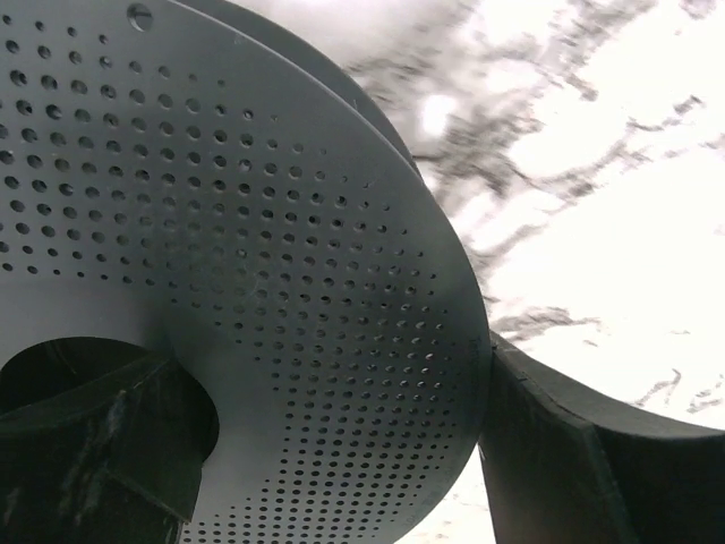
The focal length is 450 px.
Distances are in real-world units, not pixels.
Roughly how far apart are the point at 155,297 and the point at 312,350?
38 millimetres

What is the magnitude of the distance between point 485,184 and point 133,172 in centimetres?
11.6

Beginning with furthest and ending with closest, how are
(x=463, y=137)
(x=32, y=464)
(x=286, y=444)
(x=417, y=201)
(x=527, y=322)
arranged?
(x=527, y=322) > (x=463, y=137) > (x=286, y=444) > (x=417, y=201) > (x=32, y=464)

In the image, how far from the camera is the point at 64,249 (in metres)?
0.091

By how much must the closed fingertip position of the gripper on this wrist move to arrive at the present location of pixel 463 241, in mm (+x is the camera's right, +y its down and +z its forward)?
(44, -32, 21)

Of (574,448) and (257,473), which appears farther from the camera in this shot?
(257,473)

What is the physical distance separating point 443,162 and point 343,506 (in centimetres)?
11.8

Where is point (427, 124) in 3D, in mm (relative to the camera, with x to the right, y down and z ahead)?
(21, -51, 146)

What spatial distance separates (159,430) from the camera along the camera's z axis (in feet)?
0.323

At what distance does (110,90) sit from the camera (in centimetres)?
7.9

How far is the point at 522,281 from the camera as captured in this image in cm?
18.2

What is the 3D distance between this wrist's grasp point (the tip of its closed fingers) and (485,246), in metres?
0.065

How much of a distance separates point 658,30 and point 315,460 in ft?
0.553

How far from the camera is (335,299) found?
0.102 m

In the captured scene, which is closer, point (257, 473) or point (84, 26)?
point (84, 26)

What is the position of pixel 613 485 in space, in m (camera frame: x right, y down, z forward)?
(0.034, 0.028, 0.060)

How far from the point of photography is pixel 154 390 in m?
0.096

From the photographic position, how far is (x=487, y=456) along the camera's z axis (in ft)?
0.401

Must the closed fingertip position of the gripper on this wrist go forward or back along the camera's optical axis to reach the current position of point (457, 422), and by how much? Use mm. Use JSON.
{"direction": "back", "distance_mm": 25}

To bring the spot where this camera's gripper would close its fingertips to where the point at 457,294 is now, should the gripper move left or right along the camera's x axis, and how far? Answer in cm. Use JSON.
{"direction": "right", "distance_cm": 2.8}

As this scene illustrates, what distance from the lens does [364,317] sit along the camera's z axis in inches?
4.21

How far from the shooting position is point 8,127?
0.079 metres

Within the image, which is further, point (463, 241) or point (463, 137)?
point (463, 241)

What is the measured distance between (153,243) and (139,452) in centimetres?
4.3

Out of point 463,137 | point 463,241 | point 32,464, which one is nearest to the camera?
point 32,464

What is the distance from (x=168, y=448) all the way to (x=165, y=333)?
2.7 cm

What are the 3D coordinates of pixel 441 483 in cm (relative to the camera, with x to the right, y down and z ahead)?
(2.4, 6.4, 13.7)
